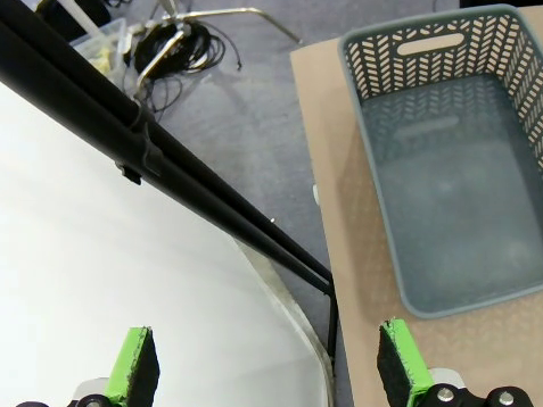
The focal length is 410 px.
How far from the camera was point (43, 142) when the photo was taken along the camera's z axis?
683 mm

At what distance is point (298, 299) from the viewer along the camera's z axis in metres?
1.416

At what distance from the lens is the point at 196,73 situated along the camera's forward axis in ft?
5.948

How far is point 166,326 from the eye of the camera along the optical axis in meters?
0.657

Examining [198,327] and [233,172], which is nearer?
[198,327]

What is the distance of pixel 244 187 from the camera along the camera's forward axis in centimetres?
155.5

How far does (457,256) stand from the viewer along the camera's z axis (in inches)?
17.04

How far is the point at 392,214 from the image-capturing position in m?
0.469

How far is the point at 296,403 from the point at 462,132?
809mm

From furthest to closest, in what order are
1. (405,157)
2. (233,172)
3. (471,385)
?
1. (233,172)
2. (405,157)
3. (471,385)

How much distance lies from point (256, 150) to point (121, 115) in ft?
4.262

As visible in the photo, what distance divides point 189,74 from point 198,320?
1359 millimetres

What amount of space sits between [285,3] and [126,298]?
1.637 meters

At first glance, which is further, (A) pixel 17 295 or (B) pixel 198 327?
(B) pixel 198 327

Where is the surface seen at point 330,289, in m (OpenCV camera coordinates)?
(0.156, 0.228, 1.073)

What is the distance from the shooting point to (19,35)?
201 millimetres

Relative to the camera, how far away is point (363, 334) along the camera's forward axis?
17.43 inches

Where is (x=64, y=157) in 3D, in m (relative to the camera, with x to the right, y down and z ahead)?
(-0.399, -0.091, 0.725)

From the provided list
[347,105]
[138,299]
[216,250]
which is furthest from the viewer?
[216,250]

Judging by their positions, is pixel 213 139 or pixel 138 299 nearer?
pixel 138 299

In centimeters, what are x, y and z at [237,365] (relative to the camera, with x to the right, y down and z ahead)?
(-6.9, 31.7, 76.6)

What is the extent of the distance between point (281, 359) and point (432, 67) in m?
0.781

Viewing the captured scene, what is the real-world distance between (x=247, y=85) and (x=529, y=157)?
1403mm
